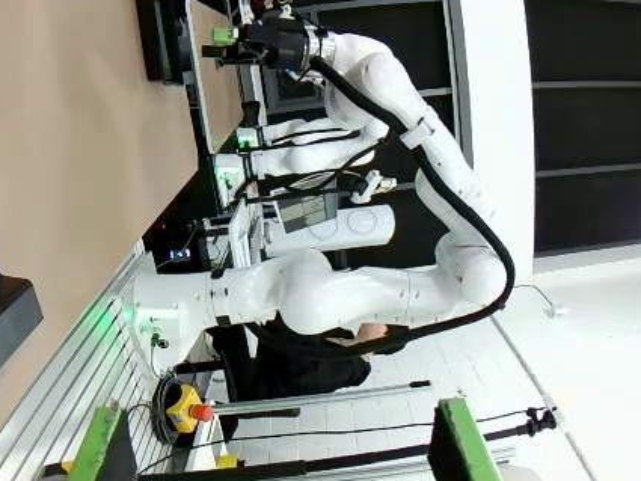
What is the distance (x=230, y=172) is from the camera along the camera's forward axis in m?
2.126

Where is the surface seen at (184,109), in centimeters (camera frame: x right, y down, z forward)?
(-26.9, -26.4, 104.9)

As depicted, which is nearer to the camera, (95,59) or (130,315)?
(95,59)

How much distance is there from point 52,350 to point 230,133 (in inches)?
84.60

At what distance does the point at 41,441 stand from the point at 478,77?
4.729 metres

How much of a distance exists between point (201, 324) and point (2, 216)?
694 millimetres

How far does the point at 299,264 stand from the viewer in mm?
1035

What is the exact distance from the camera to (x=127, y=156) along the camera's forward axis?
2.260ft

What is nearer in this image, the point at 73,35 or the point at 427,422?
the point at 73,35

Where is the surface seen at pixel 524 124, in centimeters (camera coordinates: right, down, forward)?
(191.0, -109.0, 480.6)

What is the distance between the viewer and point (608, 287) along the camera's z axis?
193.33 inches

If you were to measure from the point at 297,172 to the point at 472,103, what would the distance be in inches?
121.59

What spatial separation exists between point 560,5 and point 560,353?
126.08 inches

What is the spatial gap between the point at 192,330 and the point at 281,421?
3.074 m

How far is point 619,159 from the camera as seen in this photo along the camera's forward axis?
5120 mm

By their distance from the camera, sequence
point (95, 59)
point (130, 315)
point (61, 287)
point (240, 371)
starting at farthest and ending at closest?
point (240, 371)
point (130, 315)
point (95, 59)
point (61, 287)

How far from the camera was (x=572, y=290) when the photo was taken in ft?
16.281

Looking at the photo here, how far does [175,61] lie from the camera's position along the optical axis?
0.923 metres

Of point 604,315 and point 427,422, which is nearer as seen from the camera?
point 427,422

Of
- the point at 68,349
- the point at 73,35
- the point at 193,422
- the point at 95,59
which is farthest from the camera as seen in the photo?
the point at 193,422

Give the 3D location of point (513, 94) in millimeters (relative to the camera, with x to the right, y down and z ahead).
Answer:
(1782, -1346, 4702)

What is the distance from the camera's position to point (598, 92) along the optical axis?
4.865 meters

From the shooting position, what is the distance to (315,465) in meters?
0.740
